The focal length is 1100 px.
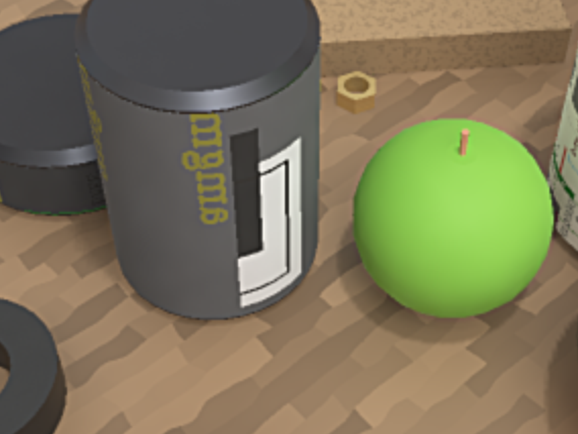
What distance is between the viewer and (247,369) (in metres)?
0.39

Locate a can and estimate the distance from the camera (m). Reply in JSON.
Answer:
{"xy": [206, 129], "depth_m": 0.324}

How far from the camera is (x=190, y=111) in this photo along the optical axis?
0.32m

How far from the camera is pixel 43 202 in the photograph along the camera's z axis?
1.388 feet

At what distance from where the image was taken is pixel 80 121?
1.369ft

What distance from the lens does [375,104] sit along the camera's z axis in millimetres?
473

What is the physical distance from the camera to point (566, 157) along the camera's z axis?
39.5 centimetres

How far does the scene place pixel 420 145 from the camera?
0.37 meters

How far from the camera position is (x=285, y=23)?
338 mm
